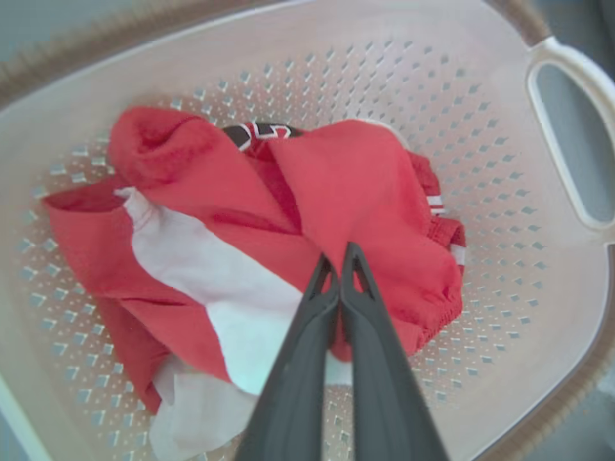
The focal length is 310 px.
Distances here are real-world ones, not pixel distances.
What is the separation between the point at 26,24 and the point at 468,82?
299 mm

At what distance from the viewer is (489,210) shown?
19.0 centimetres

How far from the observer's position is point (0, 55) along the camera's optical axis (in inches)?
8.80

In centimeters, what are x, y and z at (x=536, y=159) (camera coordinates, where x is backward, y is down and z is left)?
(-15.6, -3.9, -12.3)

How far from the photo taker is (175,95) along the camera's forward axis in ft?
0.583

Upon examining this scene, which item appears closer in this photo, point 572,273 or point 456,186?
point 572,273

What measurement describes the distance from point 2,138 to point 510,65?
0.240 m

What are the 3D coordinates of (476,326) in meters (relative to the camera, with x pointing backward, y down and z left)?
(-0.178, 0.059, -0.104)

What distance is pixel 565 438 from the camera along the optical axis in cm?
24.9

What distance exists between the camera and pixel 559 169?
0.148m

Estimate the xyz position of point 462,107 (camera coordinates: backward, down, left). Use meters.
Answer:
(-0.179, -0.074, -0.092)

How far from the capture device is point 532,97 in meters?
0.145

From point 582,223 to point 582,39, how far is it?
273 millimetres

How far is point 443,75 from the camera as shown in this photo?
17.6cm

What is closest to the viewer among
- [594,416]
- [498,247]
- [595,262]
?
[595,262]

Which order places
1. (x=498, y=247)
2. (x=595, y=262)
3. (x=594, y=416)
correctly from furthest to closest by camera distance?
(x=594, y=416) > (x=498, y=247) > (x=595, y=262)

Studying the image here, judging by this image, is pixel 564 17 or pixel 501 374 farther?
pixel 564 17

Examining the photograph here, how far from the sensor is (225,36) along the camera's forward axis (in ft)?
0.524

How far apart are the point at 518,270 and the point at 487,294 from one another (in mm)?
24

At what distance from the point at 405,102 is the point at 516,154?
0.256 ft

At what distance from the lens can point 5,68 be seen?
12.2cm

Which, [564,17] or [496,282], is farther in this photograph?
[564,17]

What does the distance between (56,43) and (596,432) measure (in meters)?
0.476
